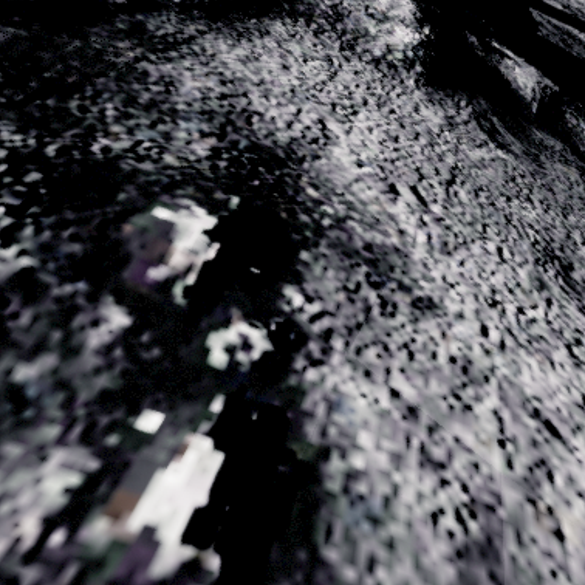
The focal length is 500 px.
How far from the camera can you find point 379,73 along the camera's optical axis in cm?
232

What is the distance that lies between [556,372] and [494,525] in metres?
0.53

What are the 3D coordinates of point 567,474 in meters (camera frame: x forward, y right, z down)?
(1.14, 0.64, 0.41)

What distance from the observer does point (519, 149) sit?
2.37 meters

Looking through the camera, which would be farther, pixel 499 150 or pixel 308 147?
pixel 499 150

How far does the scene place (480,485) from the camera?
1.06 meters

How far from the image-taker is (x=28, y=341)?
1027 mm

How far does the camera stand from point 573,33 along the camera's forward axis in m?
14.3

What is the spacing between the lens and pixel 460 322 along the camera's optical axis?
137 cm

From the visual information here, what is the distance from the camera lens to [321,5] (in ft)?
8.24

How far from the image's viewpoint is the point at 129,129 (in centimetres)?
148

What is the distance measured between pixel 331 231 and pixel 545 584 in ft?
3.07

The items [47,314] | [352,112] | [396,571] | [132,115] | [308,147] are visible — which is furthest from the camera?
[352,112]

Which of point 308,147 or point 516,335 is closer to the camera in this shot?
point 516,335

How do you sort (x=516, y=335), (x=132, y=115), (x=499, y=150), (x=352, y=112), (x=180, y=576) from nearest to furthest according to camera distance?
1. (x=180, y=576)
2. (x=516, y=335)
3. (x=132, y=115)
4. (x=352, y=112)
5. (x=499, y=150)

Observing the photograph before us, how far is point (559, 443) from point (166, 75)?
1642mm

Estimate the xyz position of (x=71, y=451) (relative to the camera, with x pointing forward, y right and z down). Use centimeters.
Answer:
(93, -36, 25)

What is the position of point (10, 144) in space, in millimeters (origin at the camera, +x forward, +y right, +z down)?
(1277, -682, -373)

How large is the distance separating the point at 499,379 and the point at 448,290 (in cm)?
30

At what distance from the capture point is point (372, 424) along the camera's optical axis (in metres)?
1.09

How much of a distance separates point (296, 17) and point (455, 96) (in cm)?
94

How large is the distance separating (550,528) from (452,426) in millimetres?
268
